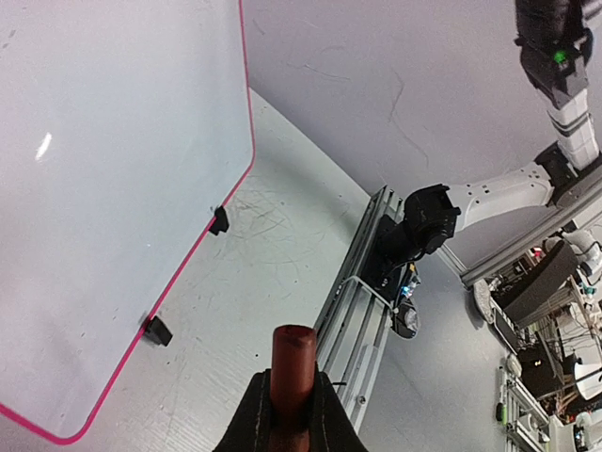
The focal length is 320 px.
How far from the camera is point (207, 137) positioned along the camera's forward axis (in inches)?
12.47

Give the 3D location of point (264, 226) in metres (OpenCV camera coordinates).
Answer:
(-0.039, 0.008, 0.440)

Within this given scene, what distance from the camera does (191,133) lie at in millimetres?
286

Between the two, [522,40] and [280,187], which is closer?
[522,40]

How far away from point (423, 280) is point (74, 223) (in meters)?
0.590

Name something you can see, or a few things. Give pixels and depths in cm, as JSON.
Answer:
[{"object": "dark red marker cap", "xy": [292, 363], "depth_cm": 7.3}, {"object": "board", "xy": [114, 187], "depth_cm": 19.8}]

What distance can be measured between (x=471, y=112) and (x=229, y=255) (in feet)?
1.697

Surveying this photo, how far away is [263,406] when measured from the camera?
0.070 metres

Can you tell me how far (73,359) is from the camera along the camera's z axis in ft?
0.538

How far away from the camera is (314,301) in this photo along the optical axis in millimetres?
412

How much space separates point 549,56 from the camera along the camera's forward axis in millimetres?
231

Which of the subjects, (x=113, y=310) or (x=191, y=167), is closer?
(x=113, y=310)

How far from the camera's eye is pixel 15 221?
123 mm

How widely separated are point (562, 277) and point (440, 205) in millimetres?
1111

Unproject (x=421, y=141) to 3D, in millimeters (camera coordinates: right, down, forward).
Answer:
(263, -160, 605)

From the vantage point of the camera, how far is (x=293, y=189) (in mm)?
527

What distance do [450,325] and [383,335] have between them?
22.4cm

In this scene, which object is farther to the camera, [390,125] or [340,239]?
[390,125]
